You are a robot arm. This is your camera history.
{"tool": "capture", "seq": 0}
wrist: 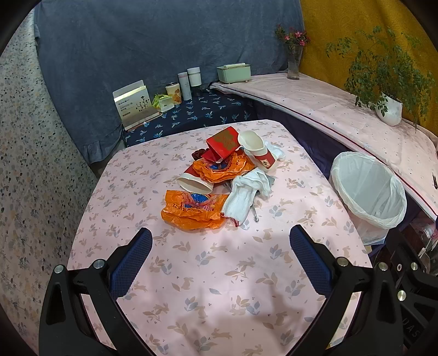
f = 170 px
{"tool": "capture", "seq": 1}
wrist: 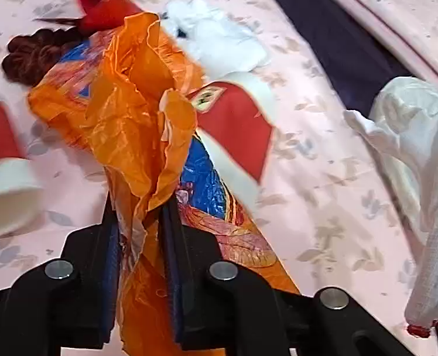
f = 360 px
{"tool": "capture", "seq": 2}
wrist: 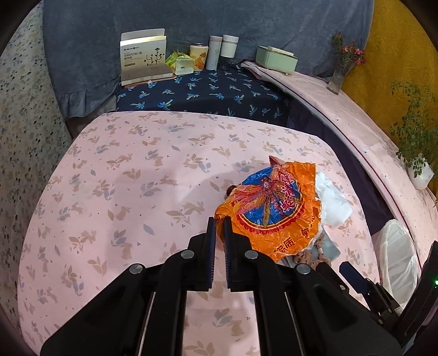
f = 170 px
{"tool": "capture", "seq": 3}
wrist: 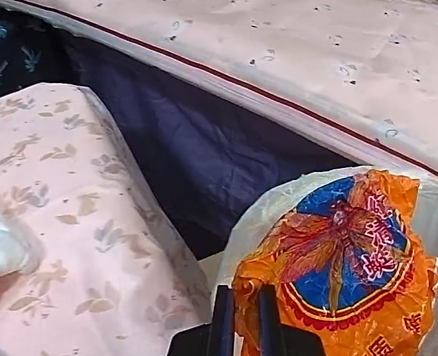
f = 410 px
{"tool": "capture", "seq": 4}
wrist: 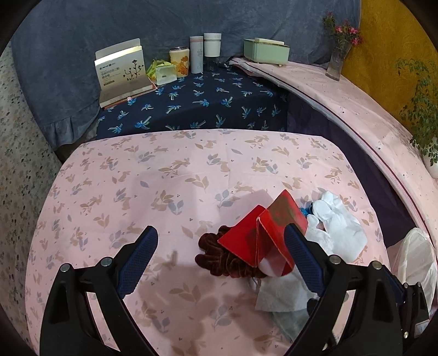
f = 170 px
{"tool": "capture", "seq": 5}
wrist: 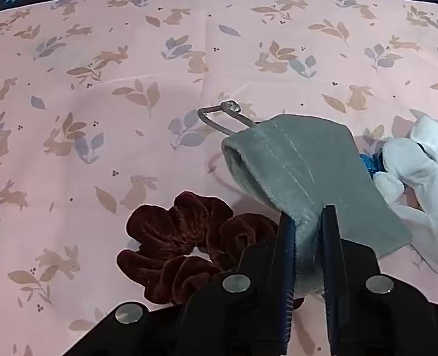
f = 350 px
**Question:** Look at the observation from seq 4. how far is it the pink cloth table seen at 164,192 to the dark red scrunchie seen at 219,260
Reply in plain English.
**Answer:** Between the pink cloth table seen at 164,192 and the dark red scrunchie seen at 219,260, the distance is 129 mm.

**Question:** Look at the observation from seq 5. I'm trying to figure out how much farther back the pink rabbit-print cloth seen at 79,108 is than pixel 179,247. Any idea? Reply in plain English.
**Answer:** The range offset of the pink rabbit-print cloth seen at 79,108 beyond pixel 179,247 is 64 mm.

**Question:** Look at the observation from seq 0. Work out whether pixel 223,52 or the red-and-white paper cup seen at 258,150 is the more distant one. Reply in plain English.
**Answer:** From the camera's viewpoint, the farther of pixel 223,52 and the red-and-white paper cup seen at 258,150 is pixel 223,52.

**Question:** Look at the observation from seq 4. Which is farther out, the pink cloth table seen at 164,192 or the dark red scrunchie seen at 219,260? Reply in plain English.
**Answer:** When the pink cloth table seen at 164,192 and the dark red scrunchie seen at 219,260 are compared by camera distance, the farther is the pink cloth table.

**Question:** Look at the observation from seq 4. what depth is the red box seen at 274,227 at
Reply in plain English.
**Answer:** Judging by eye, the red box seen at 274,227 is 128 mm from the camera.

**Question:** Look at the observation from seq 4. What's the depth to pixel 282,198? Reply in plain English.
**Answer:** From the lens, pixel 282,198 is about 168 mm away.

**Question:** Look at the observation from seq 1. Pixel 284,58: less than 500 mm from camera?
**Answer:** Yes

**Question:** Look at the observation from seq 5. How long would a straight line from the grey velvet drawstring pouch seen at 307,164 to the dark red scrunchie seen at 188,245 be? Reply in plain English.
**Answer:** From the grey velvet drawstring pouch seen at 307,164 to the dark red scrunchie seen at 188,245 it is 78 mm.

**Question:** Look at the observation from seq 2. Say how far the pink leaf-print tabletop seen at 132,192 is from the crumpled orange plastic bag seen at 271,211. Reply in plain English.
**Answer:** The real-world distance between the pink leaf-print tabletop seen at 132,192 and the crumpled orange plastic bag seen at 271,211 is approximately 199 mm.

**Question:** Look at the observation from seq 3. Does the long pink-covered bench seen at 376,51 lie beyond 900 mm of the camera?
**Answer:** No

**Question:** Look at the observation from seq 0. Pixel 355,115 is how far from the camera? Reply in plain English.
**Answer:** The picture puts pixel 355,115 at a depth of 530 mm.

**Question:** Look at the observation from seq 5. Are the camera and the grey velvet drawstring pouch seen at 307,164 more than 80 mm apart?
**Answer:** Yes

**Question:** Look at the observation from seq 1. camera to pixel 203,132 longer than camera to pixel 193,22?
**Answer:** No

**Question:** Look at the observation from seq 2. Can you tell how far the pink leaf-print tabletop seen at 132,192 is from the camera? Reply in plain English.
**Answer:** The camera sees the pink leaf-print tabletop seen at 132,192 at a depth of 231 mm.

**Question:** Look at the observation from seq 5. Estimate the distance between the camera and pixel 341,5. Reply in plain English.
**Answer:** The distance between the lens and pixel 341,5 is 279 mm.

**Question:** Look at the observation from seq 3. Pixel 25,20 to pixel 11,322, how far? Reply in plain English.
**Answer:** The distance from pixel 25,20 to pixel 11,322 is 627 mm.

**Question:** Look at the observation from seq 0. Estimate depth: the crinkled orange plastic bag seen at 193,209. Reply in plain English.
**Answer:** From where the picture was taken, the crinkled orange plastic bag seen at 193,209 is about 334 mm away.

